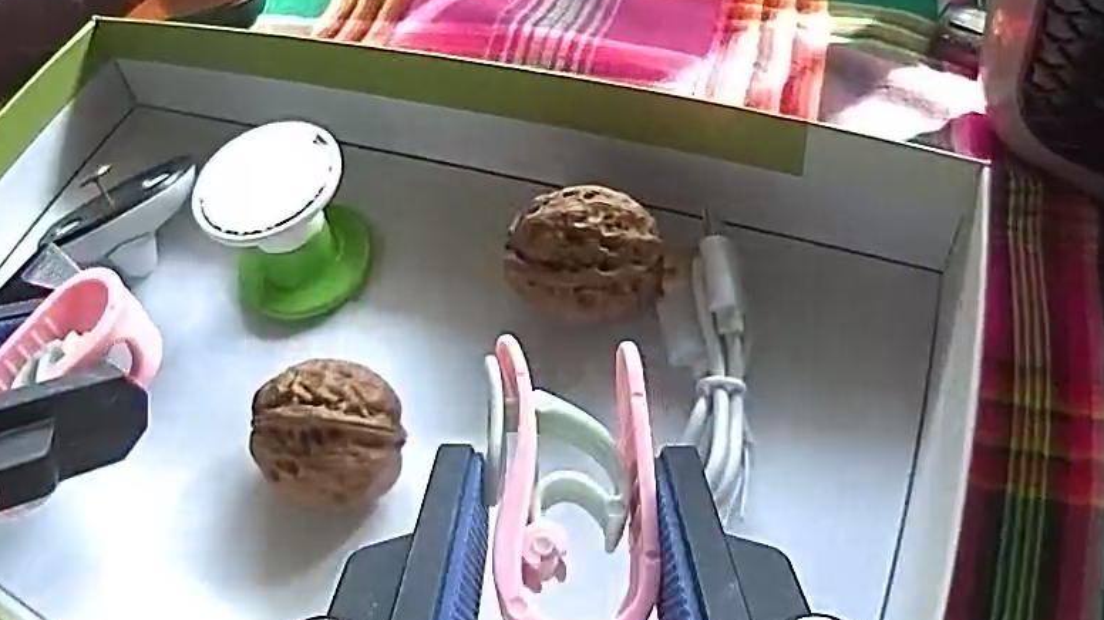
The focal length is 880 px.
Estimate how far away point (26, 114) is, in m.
0.214
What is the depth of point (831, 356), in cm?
17.4
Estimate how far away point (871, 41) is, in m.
0.243
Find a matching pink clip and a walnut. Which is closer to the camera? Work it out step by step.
Matching pink clip: at (622, 502), depth ≈ 11.7 cm
Walnut: at (330, 418), depth ≈ 15.1 cm
Comparison: 11.7 < 15.1
Closer to the camera: matching pink clip
